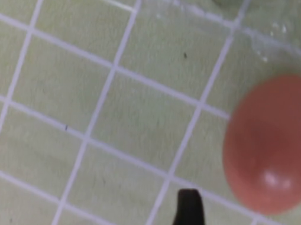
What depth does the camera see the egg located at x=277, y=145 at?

Estimated at 154 millimetres.

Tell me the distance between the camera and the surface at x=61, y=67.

Depth: 199 millimetres.

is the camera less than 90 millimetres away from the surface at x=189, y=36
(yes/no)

no

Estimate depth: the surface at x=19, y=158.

Looks like 211 millimetres.

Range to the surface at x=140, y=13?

I'd estimate 189 millimetres.

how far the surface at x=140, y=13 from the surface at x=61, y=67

I'd say 53 millimetres.

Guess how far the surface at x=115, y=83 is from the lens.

I'd estimate 196 millimetres.

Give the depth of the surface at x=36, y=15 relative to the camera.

Roughly 196 millimetres from the viewpoint.

